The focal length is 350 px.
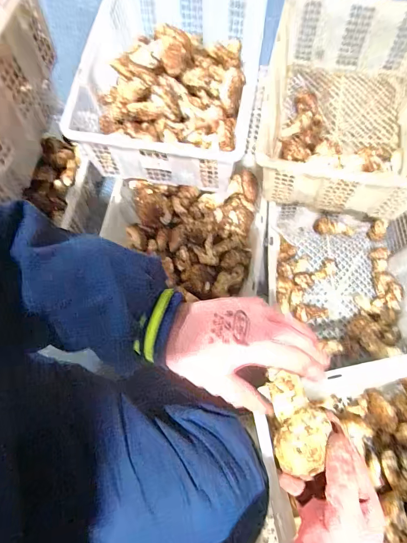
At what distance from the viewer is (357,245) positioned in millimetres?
902

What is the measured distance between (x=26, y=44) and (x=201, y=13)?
0.469m

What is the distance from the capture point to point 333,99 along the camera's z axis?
88.3 centimetres

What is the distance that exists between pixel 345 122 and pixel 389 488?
78.1cm

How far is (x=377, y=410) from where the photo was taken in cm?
53.5

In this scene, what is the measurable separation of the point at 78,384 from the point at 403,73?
3.279 feet

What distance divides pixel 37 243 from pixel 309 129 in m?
0.716

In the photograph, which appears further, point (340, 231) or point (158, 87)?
point (340, 231)

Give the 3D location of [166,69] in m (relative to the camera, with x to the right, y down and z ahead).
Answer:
(-0.084, -0.461, 0.821)

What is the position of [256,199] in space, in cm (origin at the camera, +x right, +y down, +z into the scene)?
(13.0, -17.4, 85.7)

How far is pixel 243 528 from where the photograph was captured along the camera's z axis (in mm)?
376

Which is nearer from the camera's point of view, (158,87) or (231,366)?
(231,366)

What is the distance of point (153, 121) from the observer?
2.514ft

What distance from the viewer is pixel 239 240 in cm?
81.8

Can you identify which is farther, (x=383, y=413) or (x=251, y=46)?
(x=251, y=46)

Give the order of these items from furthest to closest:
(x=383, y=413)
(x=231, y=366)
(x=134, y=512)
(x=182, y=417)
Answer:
(x=383, y=413), (x=182, y=417), (x=134, y=512), (x=231, y=366)

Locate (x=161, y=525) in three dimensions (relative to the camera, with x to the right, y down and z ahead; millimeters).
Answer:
(-42, 253, 347)

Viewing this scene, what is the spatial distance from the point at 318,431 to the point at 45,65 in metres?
0.785

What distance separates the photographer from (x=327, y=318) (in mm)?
837

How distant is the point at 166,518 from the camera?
350 millimetres

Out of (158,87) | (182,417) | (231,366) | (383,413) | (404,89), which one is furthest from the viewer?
(404,89)

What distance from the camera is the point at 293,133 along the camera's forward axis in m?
0.820

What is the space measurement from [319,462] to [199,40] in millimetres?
920
